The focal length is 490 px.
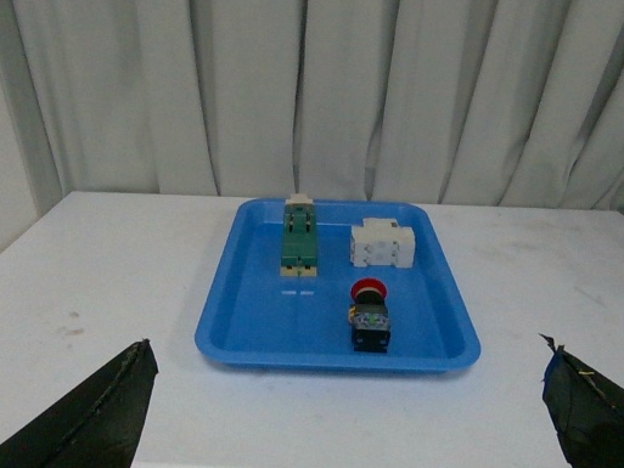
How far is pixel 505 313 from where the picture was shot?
0.532m

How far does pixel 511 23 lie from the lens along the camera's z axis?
0.600m

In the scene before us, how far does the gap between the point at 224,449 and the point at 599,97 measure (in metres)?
0.638

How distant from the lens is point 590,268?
2.024 ft

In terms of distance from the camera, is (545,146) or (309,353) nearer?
(309,353)

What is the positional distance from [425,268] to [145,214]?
1.330ft

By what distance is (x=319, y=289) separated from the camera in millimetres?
556

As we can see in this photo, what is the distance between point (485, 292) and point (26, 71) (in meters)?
0.662

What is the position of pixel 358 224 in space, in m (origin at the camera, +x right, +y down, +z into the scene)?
(0.065, -0.013, 0.686)

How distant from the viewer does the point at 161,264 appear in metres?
0.595

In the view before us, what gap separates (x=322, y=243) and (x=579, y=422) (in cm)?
55.8

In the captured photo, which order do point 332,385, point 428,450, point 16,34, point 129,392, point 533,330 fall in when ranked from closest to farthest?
point 129,392 < point 428,450 < point 332,385 < point 533,330 < point 16,34

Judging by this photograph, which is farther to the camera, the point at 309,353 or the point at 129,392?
the point at 309,353

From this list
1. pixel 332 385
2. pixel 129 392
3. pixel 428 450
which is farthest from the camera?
pixel 332 385

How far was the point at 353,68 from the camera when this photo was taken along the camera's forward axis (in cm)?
63.2

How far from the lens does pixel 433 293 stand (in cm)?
54.1

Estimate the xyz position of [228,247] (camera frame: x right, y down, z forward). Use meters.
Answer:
(-0.098, 0.016, 0.567)

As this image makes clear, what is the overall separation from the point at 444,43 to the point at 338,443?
1.594 feet

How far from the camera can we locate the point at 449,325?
48.3 centimetres

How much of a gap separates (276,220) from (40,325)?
32.4 centimetres

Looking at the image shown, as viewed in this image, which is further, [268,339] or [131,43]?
[131,43]

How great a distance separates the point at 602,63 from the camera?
0.613 m

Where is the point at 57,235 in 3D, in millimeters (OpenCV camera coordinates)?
(-347, 2, 652)
